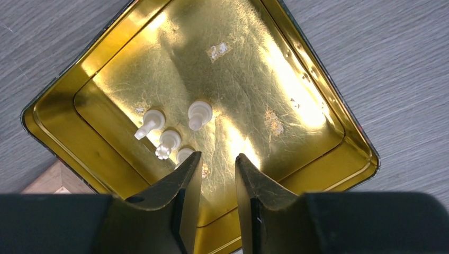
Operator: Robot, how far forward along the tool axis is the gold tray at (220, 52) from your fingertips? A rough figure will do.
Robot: approximately 3 inches
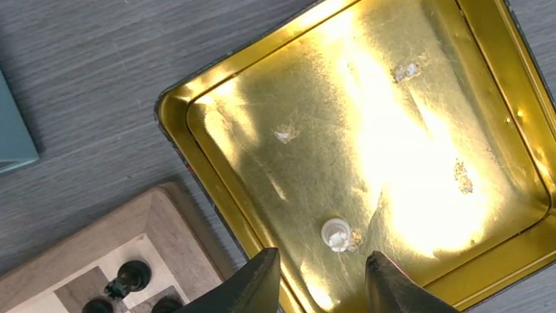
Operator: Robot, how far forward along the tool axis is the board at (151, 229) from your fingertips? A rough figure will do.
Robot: approximately 2 inches
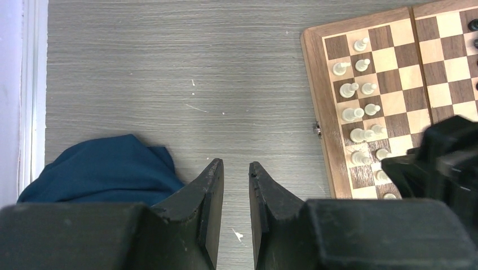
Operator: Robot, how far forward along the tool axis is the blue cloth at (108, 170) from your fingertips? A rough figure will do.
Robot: approximately 3 inches
